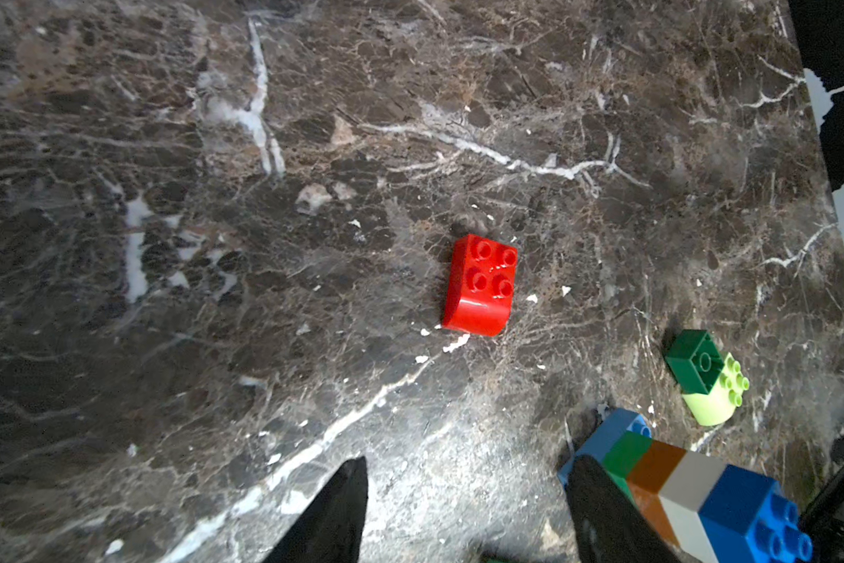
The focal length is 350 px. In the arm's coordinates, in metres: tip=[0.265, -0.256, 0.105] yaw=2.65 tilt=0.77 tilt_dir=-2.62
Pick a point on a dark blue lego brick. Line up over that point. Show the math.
Dark blue lego brick: at (748, 517)
Spot straight below the gripper: (379, 409)
Gap right in the picture: about 0.131 m
Gap up in the picture: about -0.037 m
Picture right, in the arm's axes = (cos(yaw), sin(yaw)) = (cos(2.65), sin(2.65)) = (-0.882, 0.472)
Picture up, in the arm's axes = (-sin(yaw), cos(yaw)) = (-0.472, -0.882)
Move = gap right * picture right + gap up * picture up = 0.131 * (-0.882, 0.472) + (-0.037) * (-0.472, -0.882) = (-0.098, 0.094) m
Goal = tip + move = (0.265, -0.256) + (-0.098, 0.094) = (0.167, -0.162) m
Distance to move = sqrt((-0.098)^2 + 0.094^2) = 0.136 m
Lined up before the move (within 0.02 m)? 0.136 >= 0.02, so no
